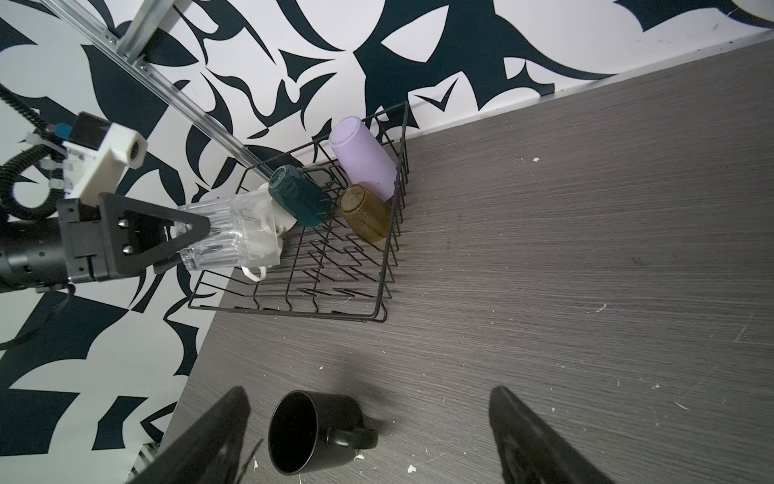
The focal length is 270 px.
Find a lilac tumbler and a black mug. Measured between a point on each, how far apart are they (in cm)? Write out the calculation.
Lilac tumbler: pixel (364, 158), depth ≈ 42.5 cm
Black mug: pixel (318, 430), depth ≈ 30.3 cm
Gap in the image plane ≈ 32.4 cm
Depth gap = 42.5 - 30.3 = 12.2 cm
Straight-line distance = sqrt(gap in the image plane^2 + depth gap^2) = sqrt(32.4^2 + 12.2^2) = 34.6 cm
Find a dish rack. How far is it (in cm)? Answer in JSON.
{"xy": [331, 278], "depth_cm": 48.6}
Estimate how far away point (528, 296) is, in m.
0.330
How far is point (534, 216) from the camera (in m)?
0.367
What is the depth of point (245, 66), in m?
0.584
